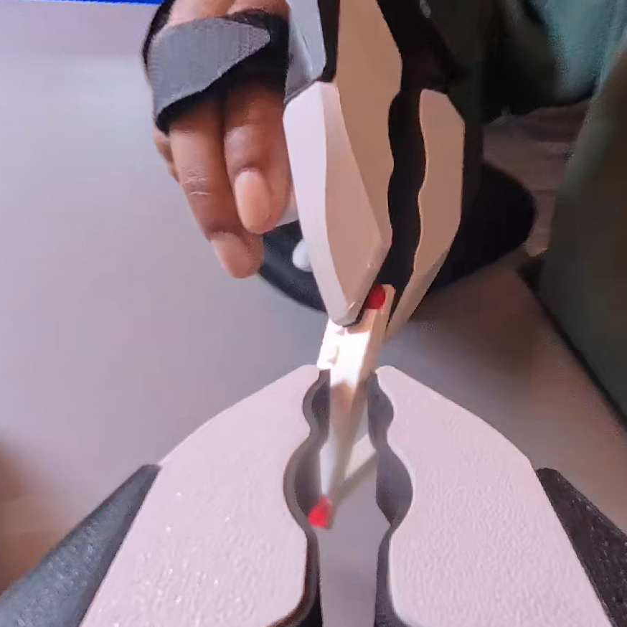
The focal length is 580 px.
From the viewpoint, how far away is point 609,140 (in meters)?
0.265

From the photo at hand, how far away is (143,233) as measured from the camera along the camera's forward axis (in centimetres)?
32.0

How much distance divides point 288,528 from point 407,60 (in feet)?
0.525

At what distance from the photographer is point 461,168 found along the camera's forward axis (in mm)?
193

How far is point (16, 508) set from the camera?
192 millimetres

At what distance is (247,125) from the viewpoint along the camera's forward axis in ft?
0.548

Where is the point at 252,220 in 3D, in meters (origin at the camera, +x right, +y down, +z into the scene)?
(-0.015, -0.023, 0.163)

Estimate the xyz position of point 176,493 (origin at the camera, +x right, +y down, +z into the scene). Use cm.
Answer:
(-2.1, 2.8, 8.8)

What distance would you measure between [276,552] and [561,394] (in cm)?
21.4

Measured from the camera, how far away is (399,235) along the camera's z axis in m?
0.163

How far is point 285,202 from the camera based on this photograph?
16.6cm

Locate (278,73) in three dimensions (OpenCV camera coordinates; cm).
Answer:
(-0.8, -6.1, 16.9)

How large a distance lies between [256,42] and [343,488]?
0.114 metres

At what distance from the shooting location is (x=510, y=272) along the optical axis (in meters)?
0.324

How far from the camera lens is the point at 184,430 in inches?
8.76
